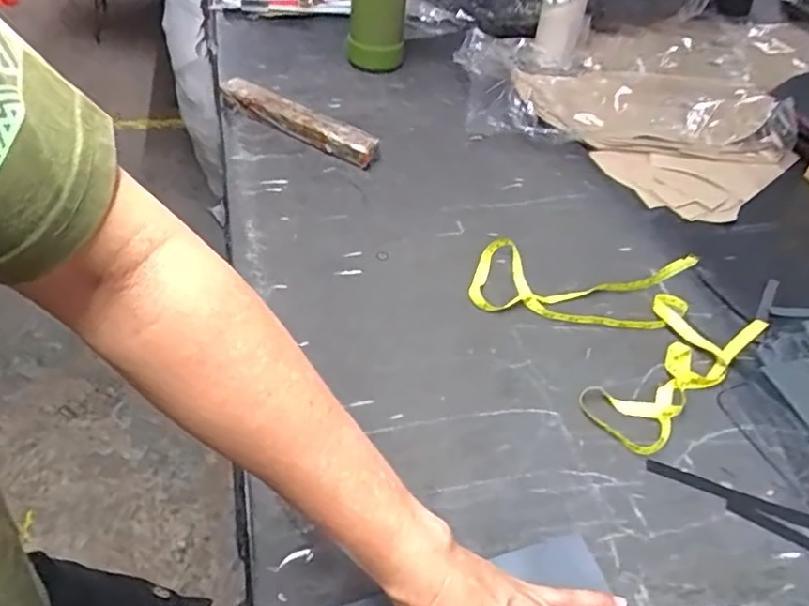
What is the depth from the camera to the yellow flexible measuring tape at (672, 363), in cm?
64.6
